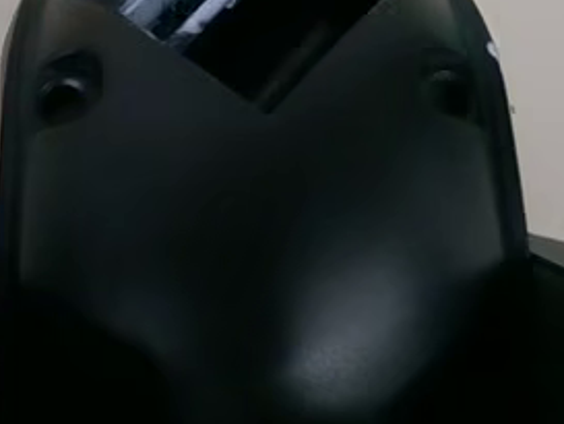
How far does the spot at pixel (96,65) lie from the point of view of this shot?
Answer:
About 84 mm from the camera.
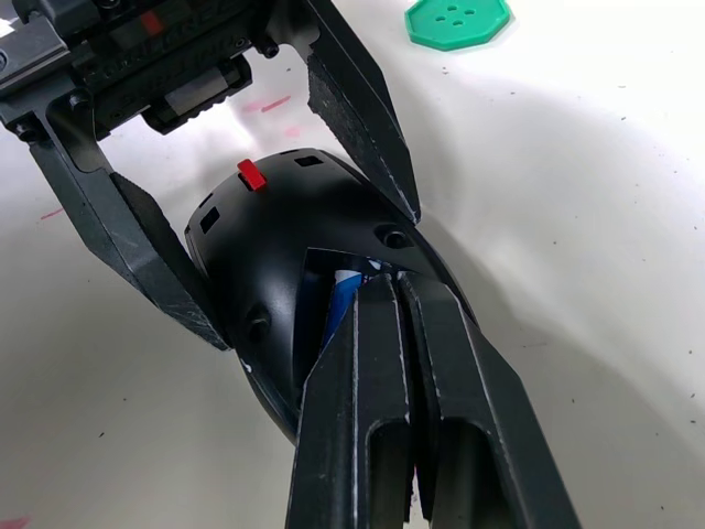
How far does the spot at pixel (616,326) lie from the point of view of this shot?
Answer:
About 112 mm from the camera.
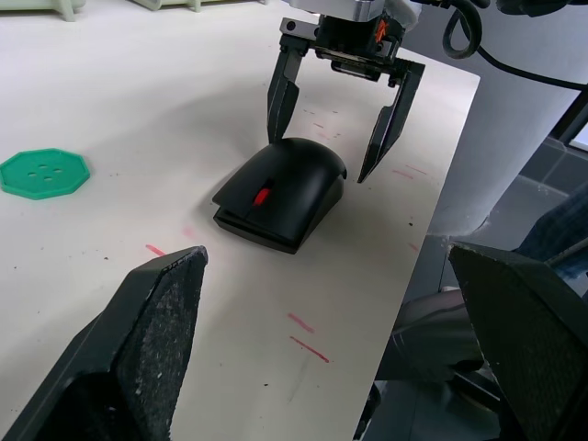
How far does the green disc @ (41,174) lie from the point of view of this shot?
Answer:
About 207 mm from the camera.
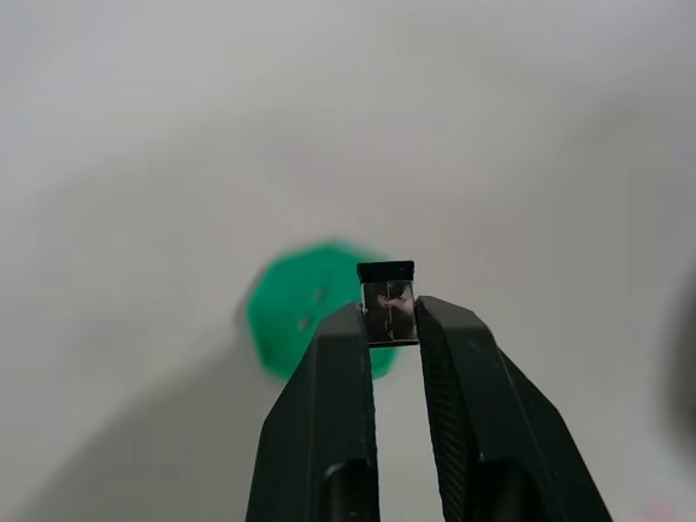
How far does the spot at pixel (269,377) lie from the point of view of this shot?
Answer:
About 124 mm from the camera.
